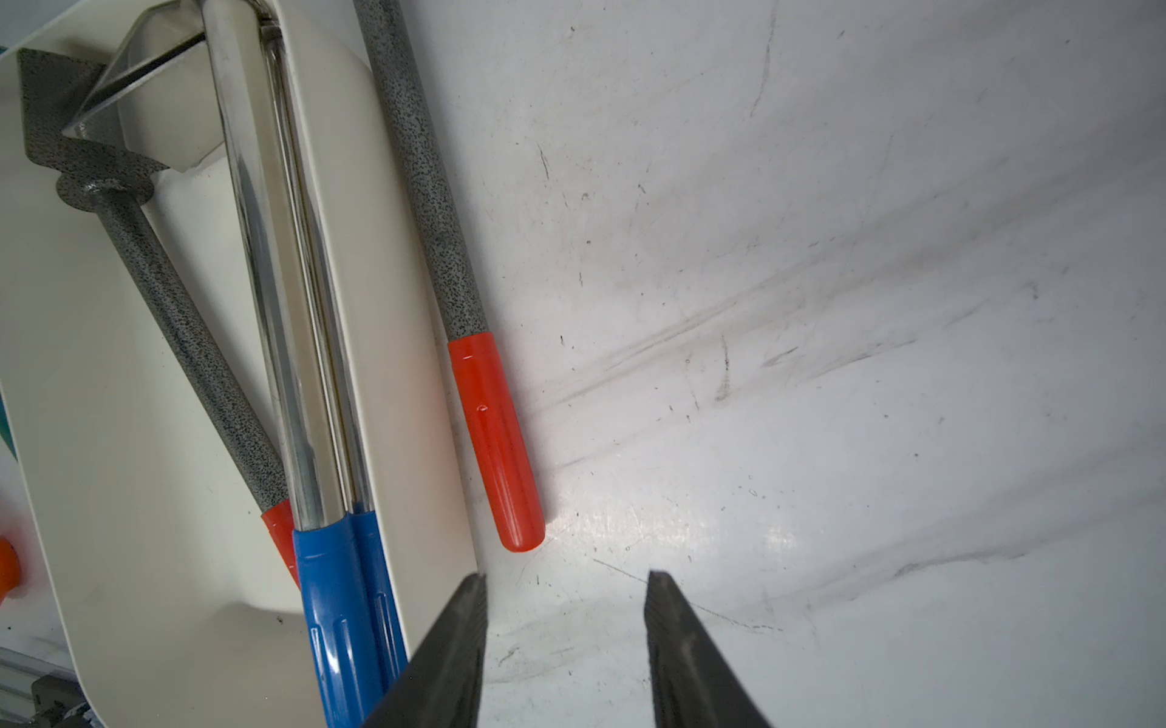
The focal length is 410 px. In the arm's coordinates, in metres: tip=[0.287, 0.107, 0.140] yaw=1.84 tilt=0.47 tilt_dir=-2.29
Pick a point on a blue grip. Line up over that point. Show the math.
Blue grip: at (330, 580)
Where the gripper would land: (634, 449)
Error right in the image ≈ -0.135 m
Error up in the image ≈ -0.054 m
Image right, in the arm's axes = (cos(yaw), sin(yaw)) = (cos(1.84), sin(1.84)) = (-0.266, 0.964)
Image up, in the arm's axes = (-sin(yaw), cos(yaw)) = (-0.964, -0.266)
Move = error right × image right + error up × image up = -0.135 × (-0.266, 0.964) + (-0.054) × (-0.964, -0.266) = (0.088, -0.116) m
Target = tip + move = (0.287, 0.107) + (0.088, -0.116) = (0.375, -0.009) m
Distance to move = √(0.088² + (-0.116)²) = 0.146 m
Already lined up (within 0.02 m)? 0.146 ≥ 0.02, so no
